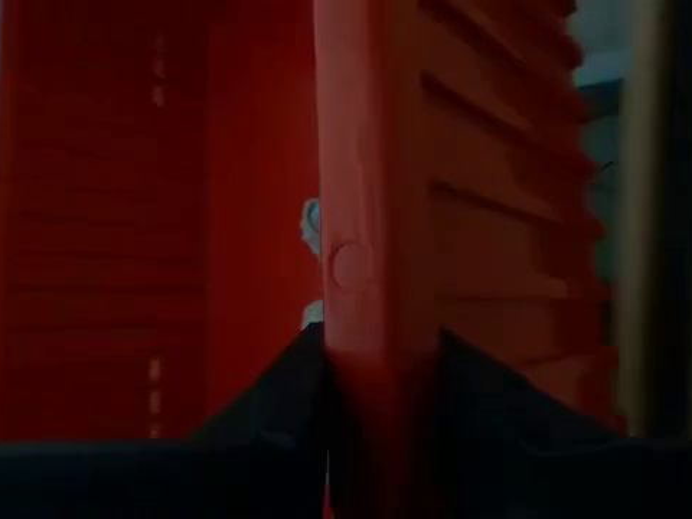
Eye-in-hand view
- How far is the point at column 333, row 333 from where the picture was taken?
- 87mm
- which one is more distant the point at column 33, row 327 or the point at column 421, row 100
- the point at column 33, row 327
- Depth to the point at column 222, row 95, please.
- 345mm
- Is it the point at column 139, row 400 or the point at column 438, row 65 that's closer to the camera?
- the point at column 438, row 65
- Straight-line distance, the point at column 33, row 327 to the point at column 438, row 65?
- 287mm
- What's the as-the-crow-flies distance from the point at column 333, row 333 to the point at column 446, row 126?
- 58mm
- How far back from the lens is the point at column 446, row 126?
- 112mm
